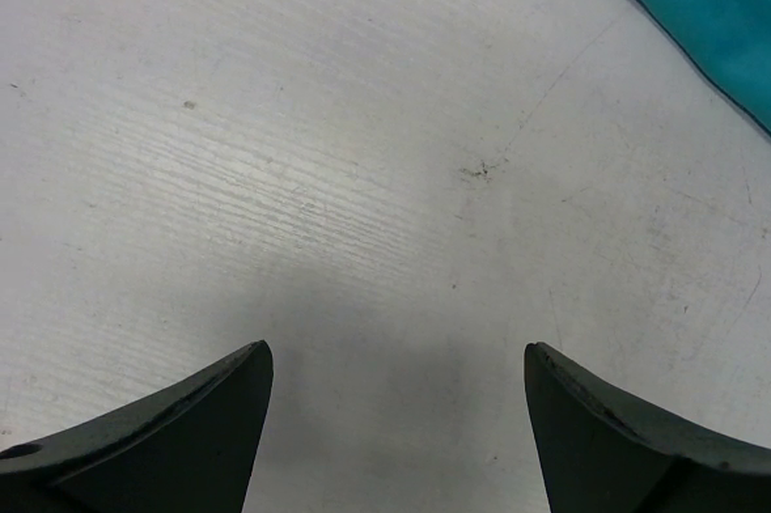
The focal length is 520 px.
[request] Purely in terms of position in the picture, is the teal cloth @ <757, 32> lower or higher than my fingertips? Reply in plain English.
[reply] In the picture, the teal cloth @ <757, 32> appears higher than the fingertips.
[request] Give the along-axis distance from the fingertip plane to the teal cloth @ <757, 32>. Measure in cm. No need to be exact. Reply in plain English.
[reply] Along where the gripper points, the separation between its tips and the teal cloth @ <757, 32> is 15 cm.
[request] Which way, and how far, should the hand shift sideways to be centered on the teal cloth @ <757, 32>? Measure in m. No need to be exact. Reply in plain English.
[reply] Seen from the wrist camera, the teal cloth @ <757, 32> is offset from the fingertips by 0.15 m to the right.
